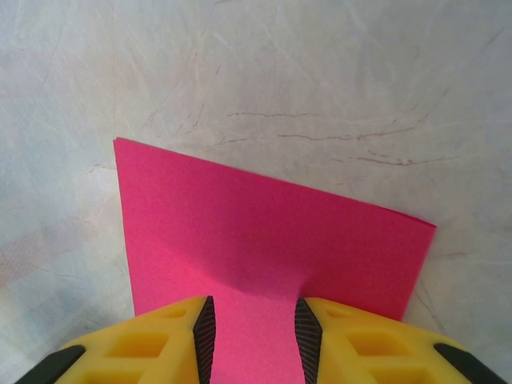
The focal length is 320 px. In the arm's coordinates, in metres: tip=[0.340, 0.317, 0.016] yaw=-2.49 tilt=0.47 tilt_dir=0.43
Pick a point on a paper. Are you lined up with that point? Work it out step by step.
Paper: at (257, 242)
Where the gripper would land: (264, 301)
Gap right in the picture ≈ -0.001 m
Gap up in the picture ≈ 0.021 m
Picture right, in the arm's axes = (cos(yaw), sin(yaw)) = (cos(-2.49), sin(-2.49)) = (-0.795, -0.606)
Picture up, in the arm's axes = (-sin(yaw), cos(yaw)) = (0.606, -0.795)
Move = gap right * picture right + gap up * picture up = -0.001 * (-0.795, -0.606) + 0.021 * (0.606, -0.795) = (0.014, -0.016) m
New position = tip + move = (0.340, 0.317) + (0.014, -0.016) = (0.354, 0.301) m
Length of the move = sqrt(0.014^2 + (-0.016)^2) = 0.021 m
Lined up (within 0.02 m)? 0.021 >= 0.02, so no
